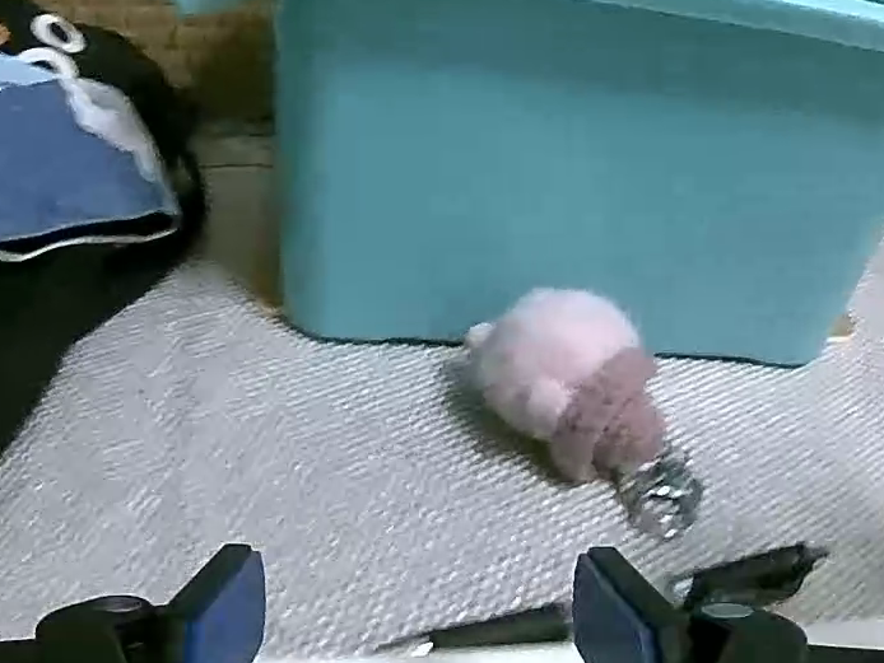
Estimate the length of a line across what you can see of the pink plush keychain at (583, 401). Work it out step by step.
Actual size ≈ 8.6 cm
Edges: (520, 300), (668, 537)
Size in pixels = sqrt((668 - 520)^2 + (537 - 300)^2) = 279 px
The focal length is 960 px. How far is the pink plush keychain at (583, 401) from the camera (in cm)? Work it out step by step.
Distance = focal length * actual size / size in pixels = 960 * 8.6 / 279 = 29.6 cm
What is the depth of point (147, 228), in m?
0.34
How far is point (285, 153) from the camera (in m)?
0.30
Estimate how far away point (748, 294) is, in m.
0.33
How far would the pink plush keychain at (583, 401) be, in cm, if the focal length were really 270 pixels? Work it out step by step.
Distance = focal length * actual size / size in pixels = 270 * 8.6 / 279 = 8.3 cm
